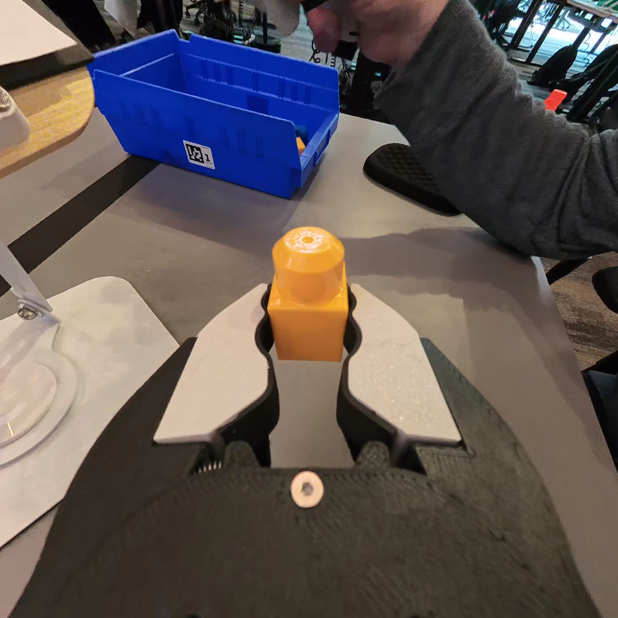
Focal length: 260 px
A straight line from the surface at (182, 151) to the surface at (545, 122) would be 43 centimetres long.
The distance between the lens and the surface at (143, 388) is 7 centimetres.
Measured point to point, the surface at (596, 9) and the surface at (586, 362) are 392 centimetres apart.
